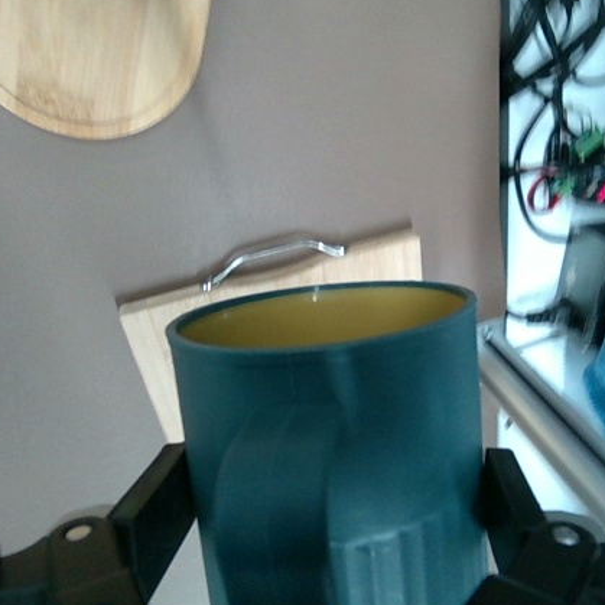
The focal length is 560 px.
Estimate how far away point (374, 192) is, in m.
0.449
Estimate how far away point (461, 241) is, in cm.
50.1
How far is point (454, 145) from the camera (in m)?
0.456
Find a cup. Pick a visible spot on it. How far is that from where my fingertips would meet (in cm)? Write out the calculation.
Where the fingertips would meet: pixel (339, 485), depth ≈ 16.4 cm
Cup: pixel (328, 456), depth ≈ 10.2 cm
Ahead = object depth - fingertip depth = 10.2 - 16.4 = -6.2 cm
Right of the fingertips ≈ 0.2 cm
Down from the fingertips ≈ -2.9 cm
Straight-line distance = √(ahead² + right² + down²) = √((-6.2)² + 0.2² + (-2.9)²) = 6.8 cm
